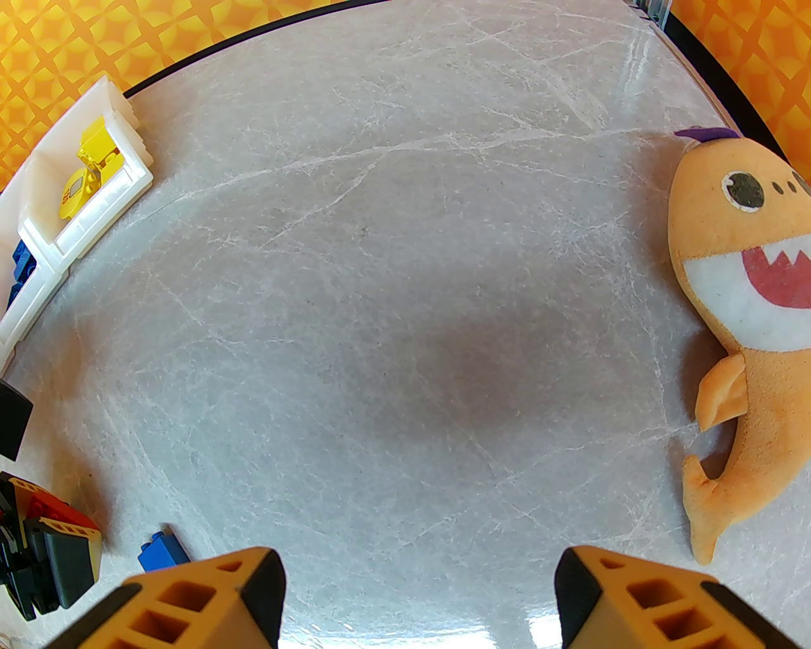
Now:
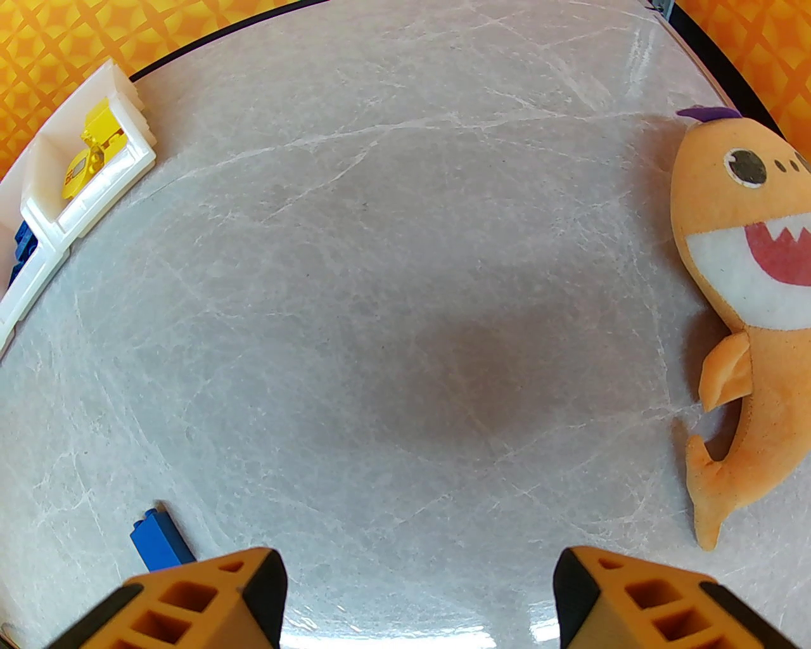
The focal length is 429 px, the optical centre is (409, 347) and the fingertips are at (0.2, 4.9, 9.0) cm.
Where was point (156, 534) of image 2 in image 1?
[163, 556]
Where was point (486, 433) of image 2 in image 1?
[487, 457]
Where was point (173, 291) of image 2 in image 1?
[174, 315]
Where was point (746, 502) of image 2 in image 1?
[742, 517]
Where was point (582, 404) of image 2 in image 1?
[581, 427]
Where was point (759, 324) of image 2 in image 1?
[755, 346]
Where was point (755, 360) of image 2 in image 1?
[751, 381]
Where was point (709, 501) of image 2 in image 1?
[706, 517]
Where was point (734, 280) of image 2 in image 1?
[730, 304]
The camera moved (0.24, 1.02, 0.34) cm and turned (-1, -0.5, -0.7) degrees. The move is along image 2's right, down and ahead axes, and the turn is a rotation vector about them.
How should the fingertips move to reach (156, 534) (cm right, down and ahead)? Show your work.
Same point in image 1: (163, 556)
Lens distortion: too large to triangulate
Estimated depth ≈ 20.2 cm
Right of the camera ≈ -15.4 cm
Down from the camera ≈ 11.3 cm
From the fingertips = (right, down, depth) − fingertips = (-15.4, 11.3, 20.2) − (0.2, 4.9, 9.0) = (-15.6, 6.4, 11.2) cm
Would the fingertips close on that exact spot? no
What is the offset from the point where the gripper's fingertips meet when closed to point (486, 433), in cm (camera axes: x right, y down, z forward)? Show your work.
Same point in image 1: (487, 457)
Lens distortion: small, but there's too little parallax to triangulate reliably
Estimated depth ≈ 20.9 cm
Right of the camera ≈ 3.9 cm
Down from the camera ≈ 4.3 cm
From the fingertips = (right, down, depth) − fingertips = (3.9, 4.3, 20.9) − (0.2, 4.9, 9.0) = (3.7, -0.6, 11.9) cm
Would the fingertips close on that exact spot? no
